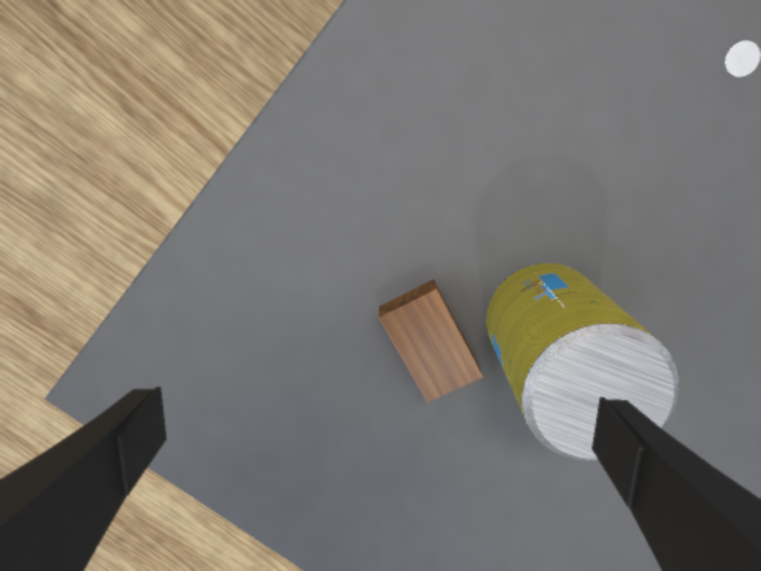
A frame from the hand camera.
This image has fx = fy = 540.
Tell me if the block at column 430, row 341 is further right than the fingers. -> yes
Report the distance the block at column 430, row 341 lies ahead of the fingertips along the gripper's heading. In m, please. Leave out the unit. -> 0.221
Lining up with the spot at column 351, row 88 — what's the left/right and up/down move for the gripper in m? -> left by 0.019, then up by 0.075
I need to center on the coin at column 742, row 58. Shift left or right? -> right
Estimate how much forward motion is left before the fingertips draw even with the coin at column 742, row 58. In m, please. Leave out the unit. -> 0.236
How far ahead along the tool axis is the can at column 574, row 356 from the TCP in m? Leave out the unit. -> 0.131
If the end effector travels 0.4 m straight along where it's pointed, does it stop short of the spot at column 254, row 350? -> no
